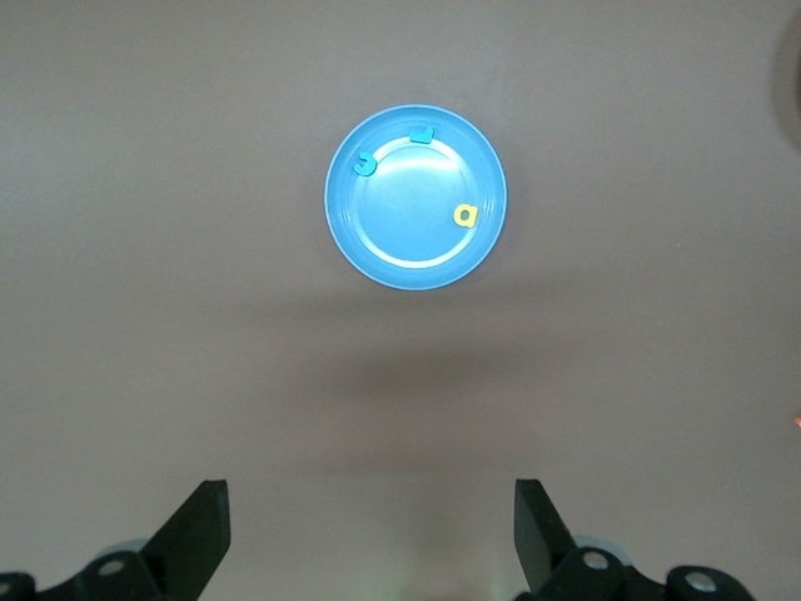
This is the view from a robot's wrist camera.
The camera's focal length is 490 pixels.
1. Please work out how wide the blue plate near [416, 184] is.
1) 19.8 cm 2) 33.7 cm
1
